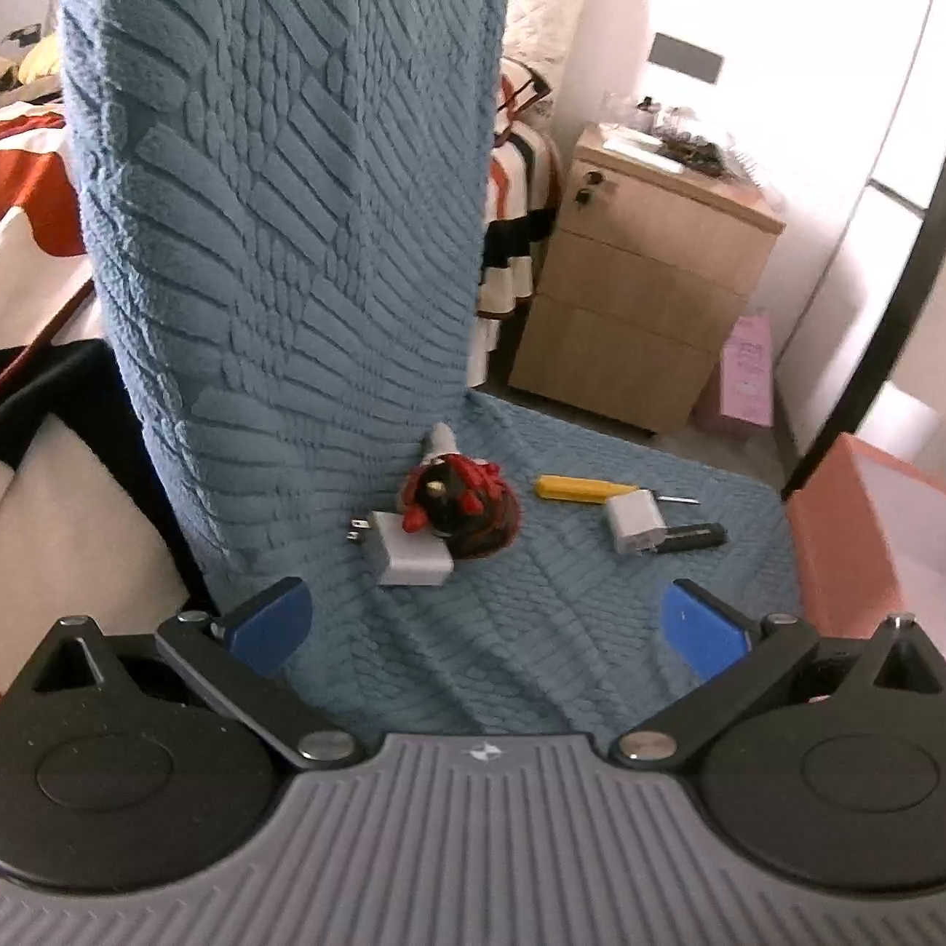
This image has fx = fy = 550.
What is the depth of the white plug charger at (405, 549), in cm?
38.2
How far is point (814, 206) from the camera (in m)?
1.097
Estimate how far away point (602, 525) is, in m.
0.460
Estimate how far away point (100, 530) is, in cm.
19.9
